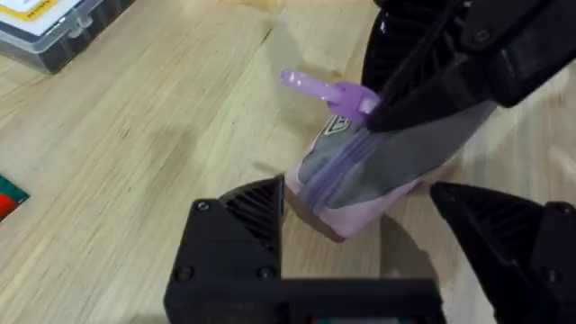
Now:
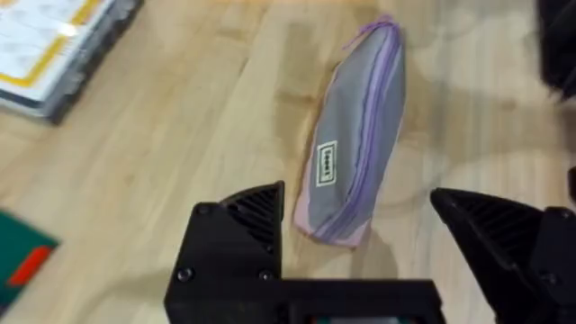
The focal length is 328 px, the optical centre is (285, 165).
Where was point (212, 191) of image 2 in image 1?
[219, 157]
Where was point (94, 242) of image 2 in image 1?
[71, 199]
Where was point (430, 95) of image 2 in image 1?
hidden
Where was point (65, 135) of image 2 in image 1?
[60, 82]
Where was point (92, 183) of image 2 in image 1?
[81, 133]
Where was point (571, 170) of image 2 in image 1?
out of view
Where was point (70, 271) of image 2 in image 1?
[36, 229]
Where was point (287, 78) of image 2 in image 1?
[313, 52]
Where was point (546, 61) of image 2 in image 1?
out of view
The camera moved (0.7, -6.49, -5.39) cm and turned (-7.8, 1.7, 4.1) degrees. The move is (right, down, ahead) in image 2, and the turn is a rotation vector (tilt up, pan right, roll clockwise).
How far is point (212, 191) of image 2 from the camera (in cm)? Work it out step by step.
Match in image 1: (219, 157)
Lens distortion: small
Without the rotation = (219, 157) rotated by (7.8, -1.7, -4.1) degrees = (206, 117)
Shift in y = 117 - 191 = -74 px
Pixels from centre = 117 - 165 = -48 px
Depth = (focal length × move down - pixels from centre × move ahead) / shift = (328 × (-6.49) - (-48) × (-5.39)) / (-74) = (-2128.72 - 258.72) / (-74) = -2387.44 / (-74) = 32.3 cm
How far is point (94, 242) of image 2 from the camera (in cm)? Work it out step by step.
Match in image 1: (71, 199)
Lens distortion: small
Without the rotation = (71, 199) rotated by (7.8, -1.7, -4.1) degrees = (60, 170)
Shift in y = 170 - 242 = -72 px
Pixels from centre = 170 - 165 = 5 px
Depth = (focal length × move down - pixels from centre × move ahead) / shift = (328 × (-6.49) - 5 × (-5.39)) / (-72) = (-2128.72 - (-26.95)) / (-72) = -2101.77 / (-72) = 29.2 cm
